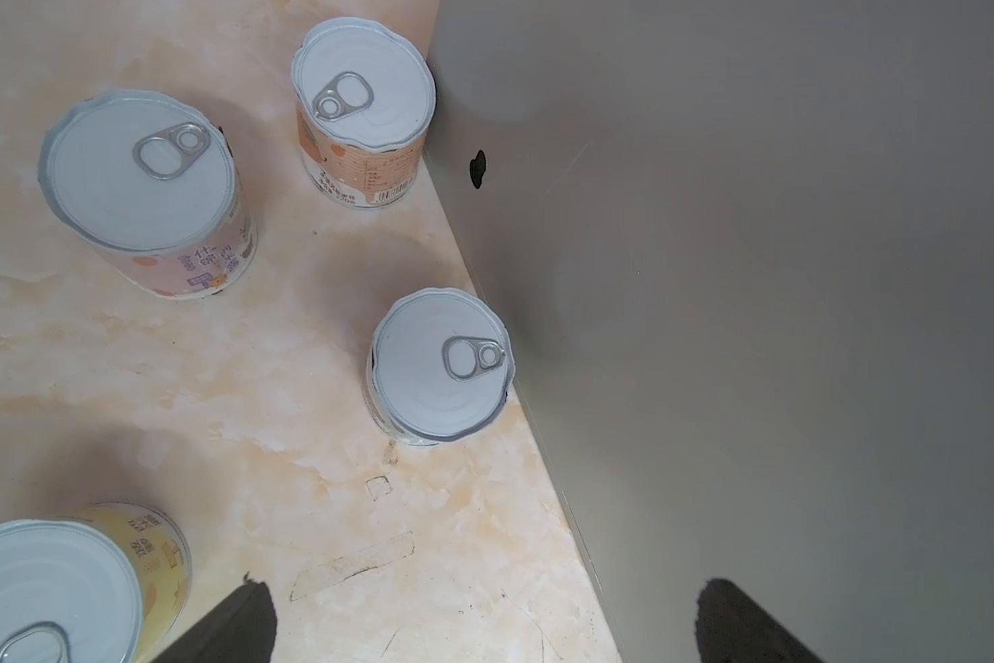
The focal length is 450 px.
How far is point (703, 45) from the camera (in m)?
0.118
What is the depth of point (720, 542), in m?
0.173
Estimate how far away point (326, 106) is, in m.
0.234
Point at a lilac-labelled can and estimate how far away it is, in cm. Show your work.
Position in the image: (140, 180)
Opposite edges: (102, 252), (214, 125)
Size in pixels = √((214 − 102)² + (252 − 125)²) = 169 px
Physical size ≈ 7.3 cm
Distance from the camera = focal length × physical size ÷ size in pixels = 450 × 7.3 ÷ 169 = 19.4 cm
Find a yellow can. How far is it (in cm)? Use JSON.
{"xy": [11, 641], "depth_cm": 16.0}
